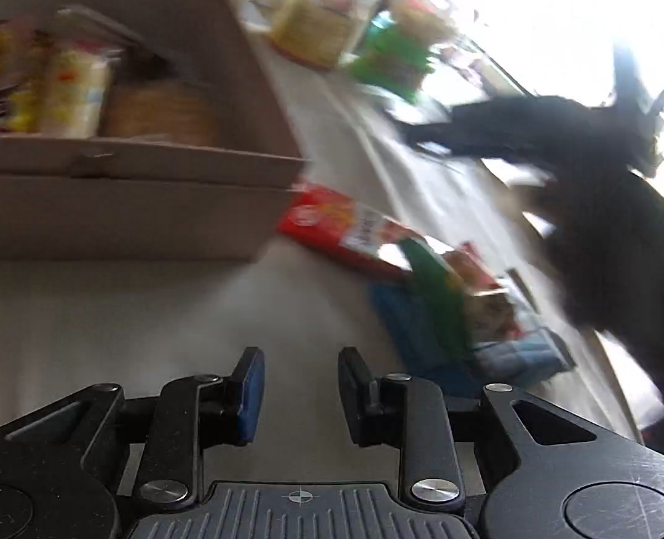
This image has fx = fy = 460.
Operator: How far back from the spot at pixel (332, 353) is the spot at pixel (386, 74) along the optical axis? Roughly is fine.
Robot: Roughly 0.23 m.
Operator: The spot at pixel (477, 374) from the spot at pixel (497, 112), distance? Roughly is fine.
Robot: ~0.14 m
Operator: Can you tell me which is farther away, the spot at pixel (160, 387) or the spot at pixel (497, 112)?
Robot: I'd go with the spot at pixel (497, 112).
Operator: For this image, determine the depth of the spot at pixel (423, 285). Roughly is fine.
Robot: It's about 0.24 m away.
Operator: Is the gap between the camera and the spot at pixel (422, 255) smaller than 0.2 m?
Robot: No
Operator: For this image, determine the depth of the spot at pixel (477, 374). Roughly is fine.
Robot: It's about 0.23 m away.
